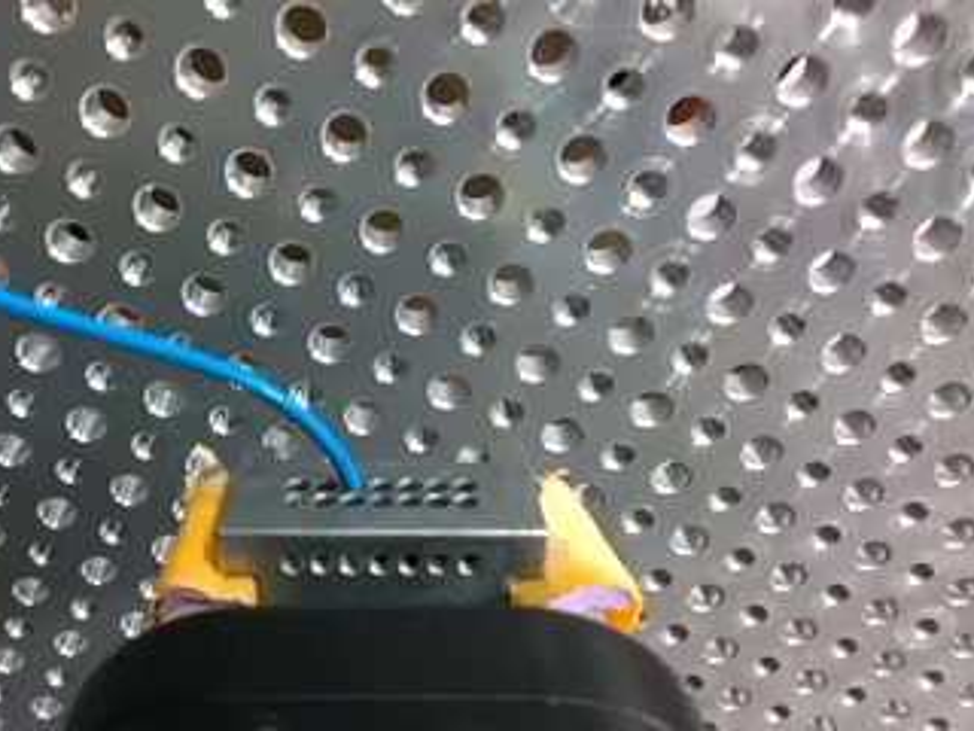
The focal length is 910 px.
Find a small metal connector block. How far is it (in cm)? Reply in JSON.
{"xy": [421, 540], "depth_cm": 10.9}
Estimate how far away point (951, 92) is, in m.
0.165
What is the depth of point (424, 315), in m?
0.195
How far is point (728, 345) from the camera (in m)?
0.193
